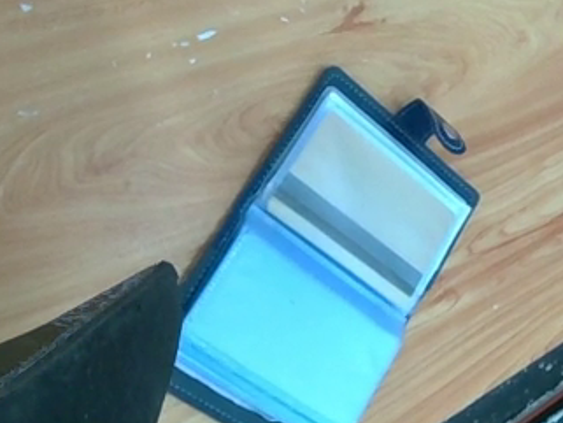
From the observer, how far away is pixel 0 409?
3.49 inches

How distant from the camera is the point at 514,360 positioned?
396 millimetres

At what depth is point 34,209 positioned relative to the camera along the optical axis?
29.7cm

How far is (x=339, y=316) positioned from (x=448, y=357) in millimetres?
77

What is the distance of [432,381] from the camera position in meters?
0.372

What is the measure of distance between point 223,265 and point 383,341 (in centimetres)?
8.4

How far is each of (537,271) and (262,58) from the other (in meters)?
0.192

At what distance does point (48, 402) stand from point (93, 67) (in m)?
0.227

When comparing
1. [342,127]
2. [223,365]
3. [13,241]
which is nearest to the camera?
[13,241]

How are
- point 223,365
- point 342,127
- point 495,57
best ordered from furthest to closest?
1. point 495,57
2. point 342,127
3. point 223,365

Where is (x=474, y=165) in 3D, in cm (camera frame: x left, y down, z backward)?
(-10.2, -2.4, -38.9)

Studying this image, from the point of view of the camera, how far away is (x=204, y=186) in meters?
0.325

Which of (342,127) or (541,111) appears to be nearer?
(342,127)

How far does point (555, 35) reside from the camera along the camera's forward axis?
41.9 centimetres

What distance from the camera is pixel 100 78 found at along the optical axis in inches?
12.15

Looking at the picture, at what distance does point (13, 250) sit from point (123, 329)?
0.601ft

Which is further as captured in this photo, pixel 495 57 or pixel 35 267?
pixel 495 57

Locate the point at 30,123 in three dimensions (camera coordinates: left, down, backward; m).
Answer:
(0.091, -0.033, -0.297)

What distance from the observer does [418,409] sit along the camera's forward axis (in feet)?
1.209

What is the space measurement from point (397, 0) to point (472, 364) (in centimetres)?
18.9

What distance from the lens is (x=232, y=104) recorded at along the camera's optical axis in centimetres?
33.2

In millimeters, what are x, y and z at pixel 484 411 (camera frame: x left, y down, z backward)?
(-108, 106, -391)

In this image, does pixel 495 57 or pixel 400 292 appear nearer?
pixel 400 292
